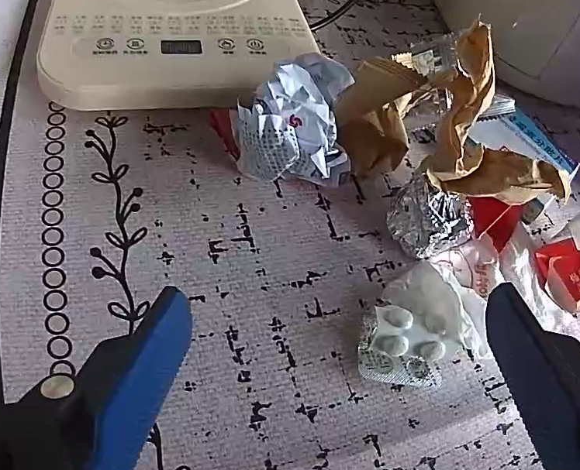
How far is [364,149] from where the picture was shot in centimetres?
25.7

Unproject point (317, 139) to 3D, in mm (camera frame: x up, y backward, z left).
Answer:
(43, -212, -12)

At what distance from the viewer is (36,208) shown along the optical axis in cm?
21.0

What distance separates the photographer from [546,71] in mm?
326

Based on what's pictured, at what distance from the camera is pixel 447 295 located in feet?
0.67

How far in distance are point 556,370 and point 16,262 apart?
0.21m

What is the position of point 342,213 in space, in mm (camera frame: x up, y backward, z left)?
(11, -253, -28)

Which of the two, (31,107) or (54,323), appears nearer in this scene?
(54,323)

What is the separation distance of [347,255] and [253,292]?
5.3cm

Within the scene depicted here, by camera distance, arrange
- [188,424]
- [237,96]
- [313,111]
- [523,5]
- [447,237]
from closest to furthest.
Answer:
[188,424] < [313,111] < [447,237] < [237,96] < [523,5]

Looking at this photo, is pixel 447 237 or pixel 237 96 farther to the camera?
pixel 237 96

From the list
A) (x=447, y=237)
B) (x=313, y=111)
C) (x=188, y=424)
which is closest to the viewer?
(x=188, y=424)

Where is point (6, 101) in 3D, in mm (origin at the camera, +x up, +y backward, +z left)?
(71, -236, 168)

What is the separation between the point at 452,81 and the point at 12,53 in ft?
0.87

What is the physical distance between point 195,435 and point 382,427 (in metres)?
0.08

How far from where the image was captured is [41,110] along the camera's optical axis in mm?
240

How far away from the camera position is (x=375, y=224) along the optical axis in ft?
0.83

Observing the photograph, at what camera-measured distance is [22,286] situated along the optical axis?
19.0 cm

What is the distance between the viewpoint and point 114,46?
240 mm

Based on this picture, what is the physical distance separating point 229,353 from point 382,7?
13.02 inches

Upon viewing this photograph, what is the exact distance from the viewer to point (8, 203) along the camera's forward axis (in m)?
0.21

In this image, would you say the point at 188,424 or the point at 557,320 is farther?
the point at 557,320
